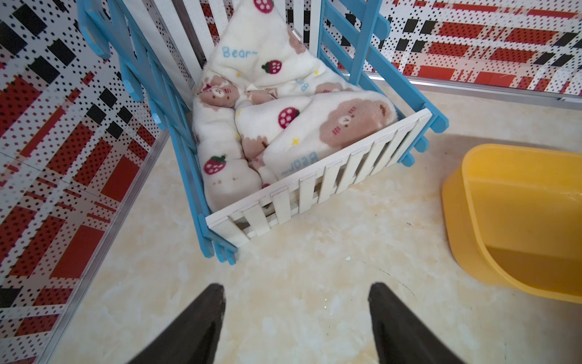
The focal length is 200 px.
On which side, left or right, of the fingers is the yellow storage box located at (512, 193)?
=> right
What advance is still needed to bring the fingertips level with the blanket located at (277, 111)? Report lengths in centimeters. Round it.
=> approximately 23cm
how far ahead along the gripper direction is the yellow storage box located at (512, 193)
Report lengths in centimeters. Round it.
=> approximately 19cm
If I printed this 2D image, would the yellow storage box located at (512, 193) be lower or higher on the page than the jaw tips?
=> higher
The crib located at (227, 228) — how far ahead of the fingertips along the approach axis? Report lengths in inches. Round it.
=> approximately 4in
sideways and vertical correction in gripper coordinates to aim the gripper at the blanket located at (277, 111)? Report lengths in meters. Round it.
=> left by 0.02m, up by 0.04m
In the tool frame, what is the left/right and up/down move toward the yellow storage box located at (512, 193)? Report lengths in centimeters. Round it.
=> right by 32cm, down by 6cm
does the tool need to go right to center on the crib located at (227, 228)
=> no
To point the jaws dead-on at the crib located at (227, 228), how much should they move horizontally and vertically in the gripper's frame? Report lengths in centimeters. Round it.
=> left by 7cm, down by 5cm
